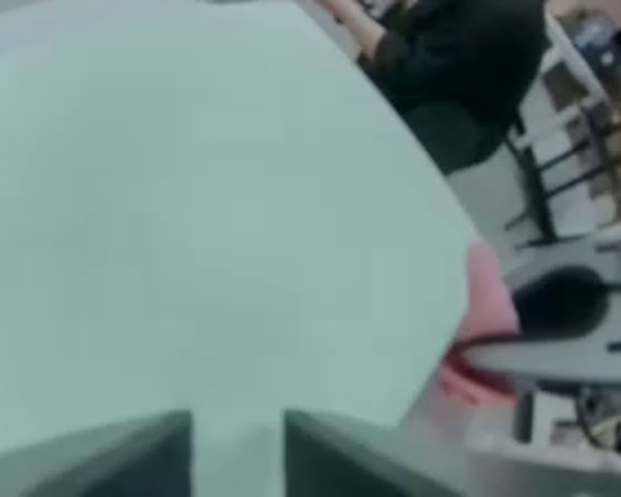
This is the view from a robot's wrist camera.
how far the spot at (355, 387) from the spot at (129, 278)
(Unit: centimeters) I'd say 10.1 centimeters.
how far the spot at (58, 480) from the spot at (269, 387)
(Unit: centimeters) I'd say 8.7 centimeters.
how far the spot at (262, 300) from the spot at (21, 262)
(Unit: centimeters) I'd say 8.8 centimeters.
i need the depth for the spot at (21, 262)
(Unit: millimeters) It's roughly 82 millimeters from the lens.
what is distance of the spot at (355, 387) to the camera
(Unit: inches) Approximately 5.4 inches.
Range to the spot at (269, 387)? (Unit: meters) It's about 0.124 meters away.
